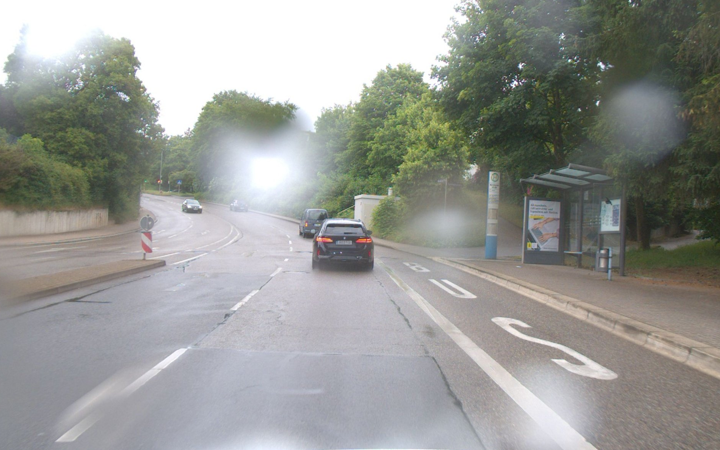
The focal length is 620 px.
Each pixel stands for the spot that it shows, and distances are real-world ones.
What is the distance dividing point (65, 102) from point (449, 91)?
26.9 meters

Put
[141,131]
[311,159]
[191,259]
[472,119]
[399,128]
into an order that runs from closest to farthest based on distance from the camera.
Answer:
[191,259]
[472,119]
[141,131]
[399,128]
[311,159]

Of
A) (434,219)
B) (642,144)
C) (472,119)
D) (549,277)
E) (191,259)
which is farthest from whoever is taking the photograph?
(434,219)

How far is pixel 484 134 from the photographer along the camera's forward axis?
2439 centimetres

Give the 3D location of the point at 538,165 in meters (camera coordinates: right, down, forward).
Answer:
(6.66, -2.12, 22.92)

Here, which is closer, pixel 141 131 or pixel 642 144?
pixel 642 144

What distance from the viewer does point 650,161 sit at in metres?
15.4

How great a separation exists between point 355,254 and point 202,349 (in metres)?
10.8

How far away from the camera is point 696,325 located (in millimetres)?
8787

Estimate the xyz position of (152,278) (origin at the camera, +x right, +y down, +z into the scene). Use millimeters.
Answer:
(-6285, 1534, 18786)

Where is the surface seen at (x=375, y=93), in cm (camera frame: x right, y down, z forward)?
(163, -1301, 6399)

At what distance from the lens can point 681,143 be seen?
14.5 metres

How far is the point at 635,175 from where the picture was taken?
15.6 m

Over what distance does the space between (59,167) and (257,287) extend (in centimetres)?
2879

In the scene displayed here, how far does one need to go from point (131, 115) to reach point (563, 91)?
3103 cm

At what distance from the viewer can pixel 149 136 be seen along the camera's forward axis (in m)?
45.7

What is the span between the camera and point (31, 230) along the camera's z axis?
32814 mm

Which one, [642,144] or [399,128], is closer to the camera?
[642,144]

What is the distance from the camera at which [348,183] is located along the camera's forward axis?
58234 millimetres

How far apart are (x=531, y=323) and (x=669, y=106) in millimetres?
7415

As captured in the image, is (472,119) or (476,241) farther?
(476,241)

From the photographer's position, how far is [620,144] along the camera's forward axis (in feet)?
52.3

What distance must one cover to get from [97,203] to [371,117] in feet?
101
